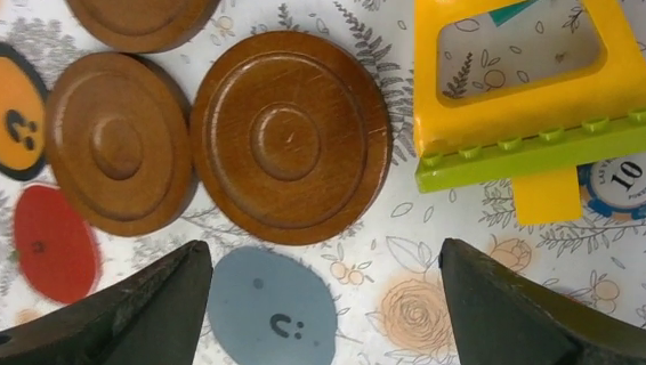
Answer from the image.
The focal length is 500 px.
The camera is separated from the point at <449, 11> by 19.5 centimetres.
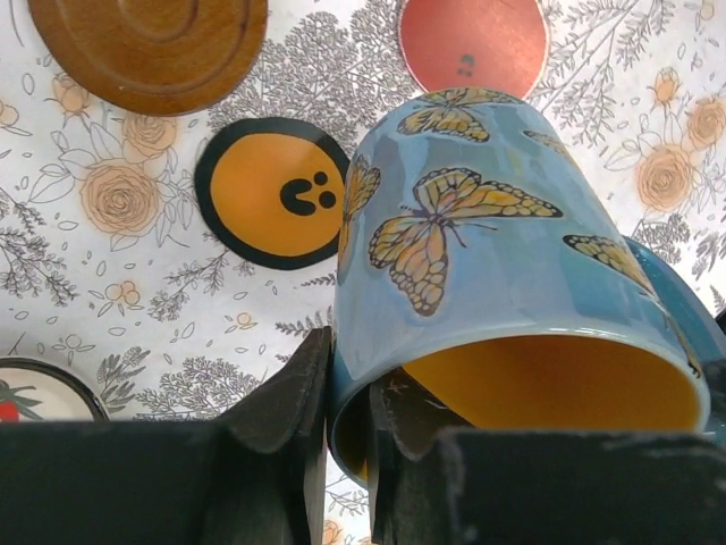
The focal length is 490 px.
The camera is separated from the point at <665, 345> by 9.4 centimetres.
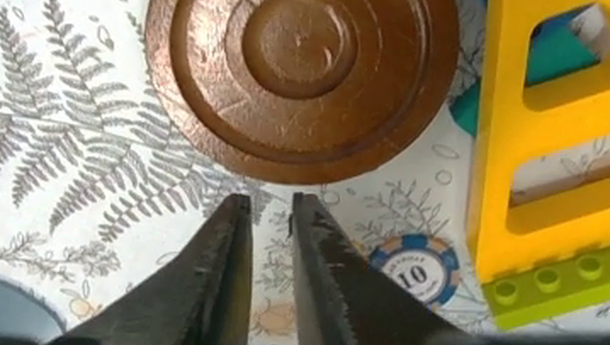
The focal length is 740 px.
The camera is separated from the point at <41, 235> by 30.6 centimetres.
